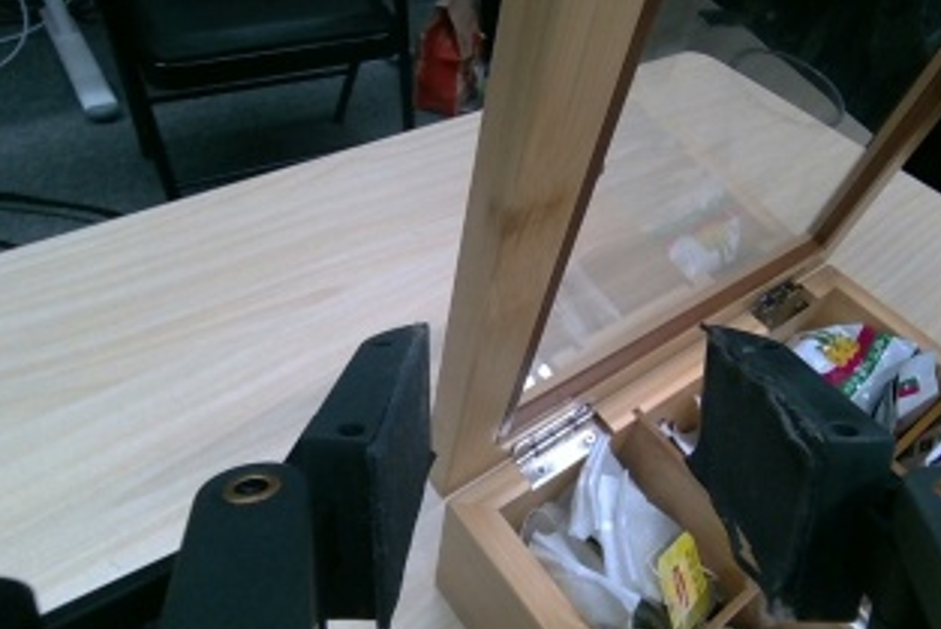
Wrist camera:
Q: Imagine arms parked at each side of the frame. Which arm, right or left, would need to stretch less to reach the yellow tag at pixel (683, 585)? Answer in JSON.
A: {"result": "right"}
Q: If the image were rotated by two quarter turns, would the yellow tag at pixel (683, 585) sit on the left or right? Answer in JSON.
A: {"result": "left"}
